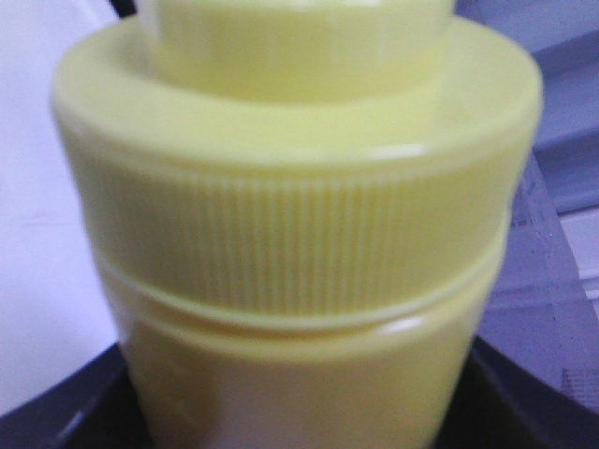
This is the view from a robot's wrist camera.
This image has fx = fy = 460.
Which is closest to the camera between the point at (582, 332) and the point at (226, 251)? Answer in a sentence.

Looking at the point at (582, 332) and the point at (226, 251), the camera sits closer to the point at (226, 251).

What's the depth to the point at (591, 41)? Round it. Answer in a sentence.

The distance from the camera to the point at (591, 41) is 29 inches.

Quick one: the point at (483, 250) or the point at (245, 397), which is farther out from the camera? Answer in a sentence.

Checking the point at (245, 397) against the point at (483, 250), the farther from the camera turns out to be the point at (483, 250).

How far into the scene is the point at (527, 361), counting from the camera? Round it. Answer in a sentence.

Relative to the camera, the point at (527, 361) sits at a depth of 19 inches.

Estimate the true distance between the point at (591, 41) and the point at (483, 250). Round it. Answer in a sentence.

The point at (483, 250) lies at a distance from the point at (591, 41) of about 27 inches.

